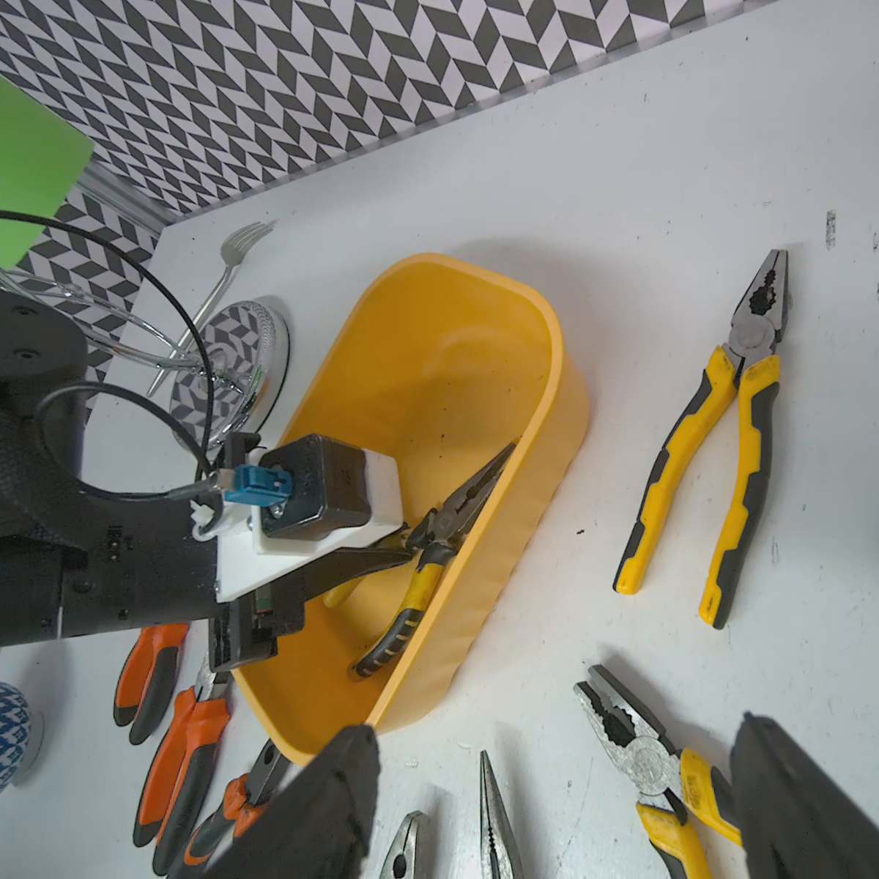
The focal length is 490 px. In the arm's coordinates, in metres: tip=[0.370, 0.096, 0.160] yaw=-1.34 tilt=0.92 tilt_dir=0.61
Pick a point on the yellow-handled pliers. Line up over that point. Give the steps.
Yellow-handled pliers: pixel (684, 789)
Going straight down, the gripper lands at: (676, 690)
Gap right in the image: about 0.001 m
Gap up in the image: about -0.034 m
Image right, in the arm's axes = (cos(yaw), sin(yaw)) = (cos(-1.34), sin(-1.34)) = (0.229, -0.973)
Image up, in the arm's axes = (-sin(yaw), cos(yaw)) = (0.973, 0.229)
Move = gap right * image right + gap up * image up = 0.001 * (0.229, -0.973) + (-0.034) * (0.973, 0.229) = (-0.033, -0.009) m
Goal = tip + move = (0.370, 0.096) + (-0.033, -0.009) = (0.337, 0.087) m
Length of the move = sqrt((-0.033)^2 + (-0.009)^2) = 0.034 m
Lined up to begin with (within 0.02 m)? 0.034 >= 0.02, so no
